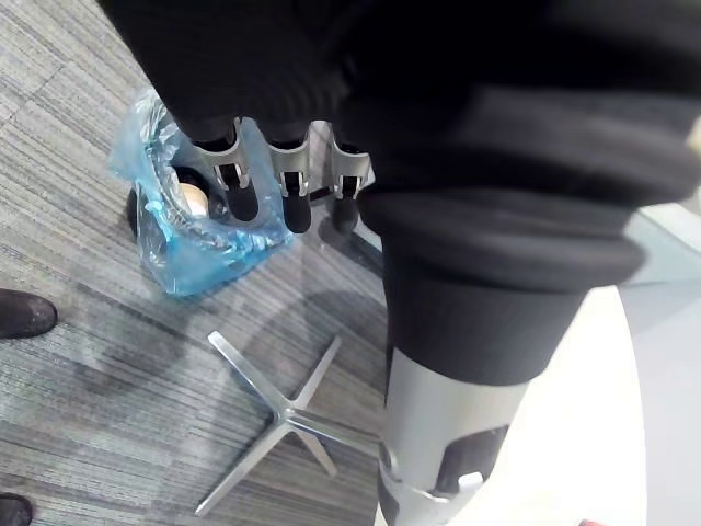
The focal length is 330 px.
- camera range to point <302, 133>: 4.8 inches.
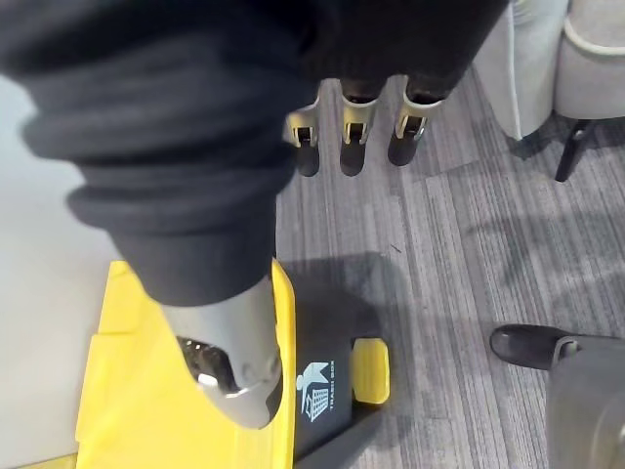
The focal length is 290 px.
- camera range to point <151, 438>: 12.6 inches.
